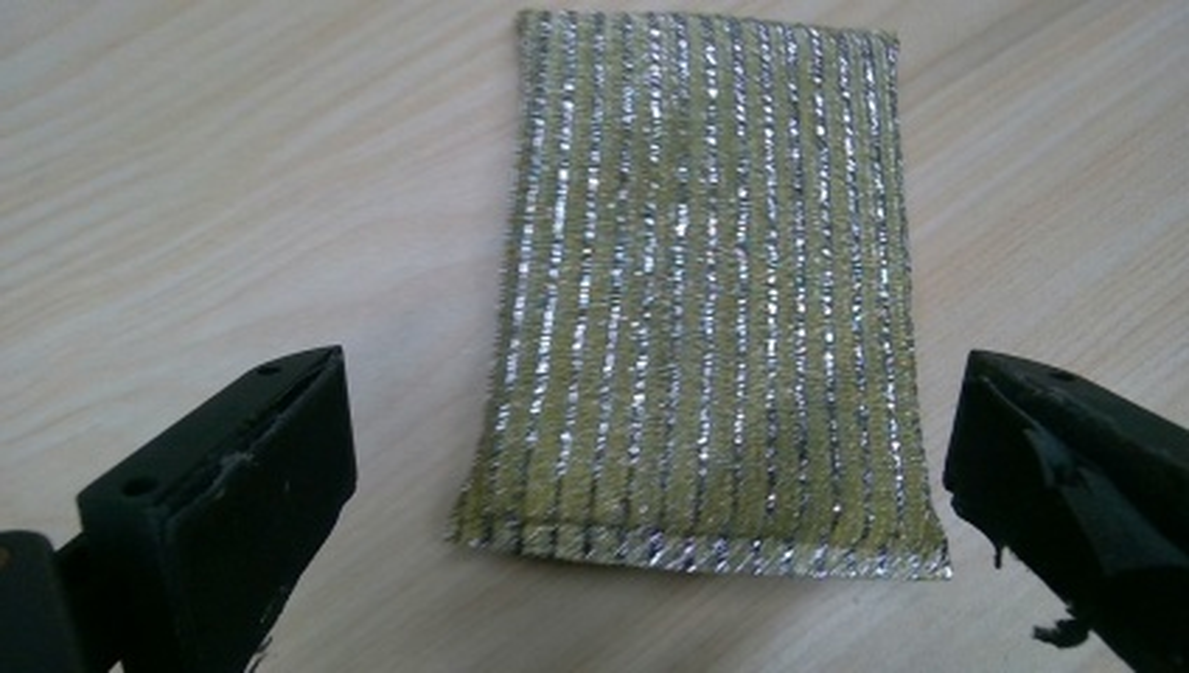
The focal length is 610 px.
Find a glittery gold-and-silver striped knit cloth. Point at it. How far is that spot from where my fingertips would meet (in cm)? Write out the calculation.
Where the fingertips would meet: at (646, 377), depth ≈ 11.4 cm
Glittery gold-and-silver striped knit cloth: at (699, 444), depth ≈ 12.6 cm
Forward = object depth − fingertip depth = 12.6 − 11.4 = 1.2 cm
Right of the fingertips ≈ 1.2 cm
Down from the fingertips ≈ 1.5 cm
Distance = √(forward² + right² + down²) = √(1.2² + 1.2² + 1.5²) = 2.3 cm
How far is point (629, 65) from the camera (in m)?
0.155
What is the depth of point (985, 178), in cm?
15.0
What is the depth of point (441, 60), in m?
0.156
